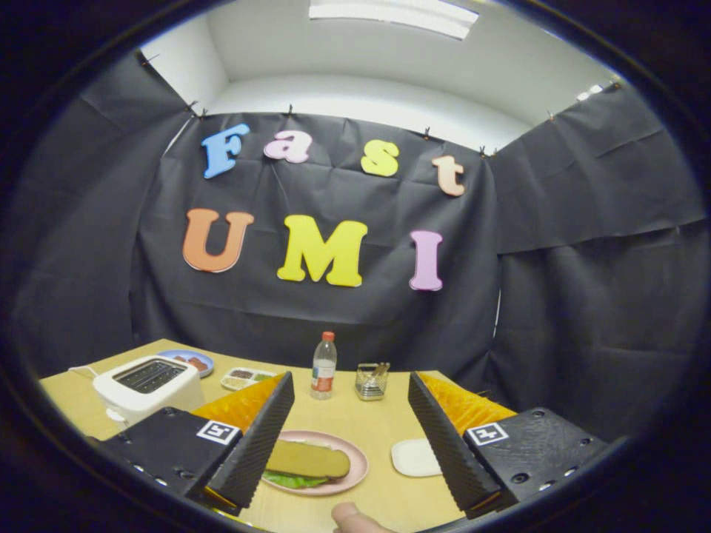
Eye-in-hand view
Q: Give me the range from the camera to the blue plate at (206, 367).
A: 54.4 cm.
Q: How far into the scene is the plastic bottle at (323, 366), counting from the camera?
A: 56.0 cm.
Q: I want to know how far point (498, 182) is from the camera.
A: 112.9 cm.
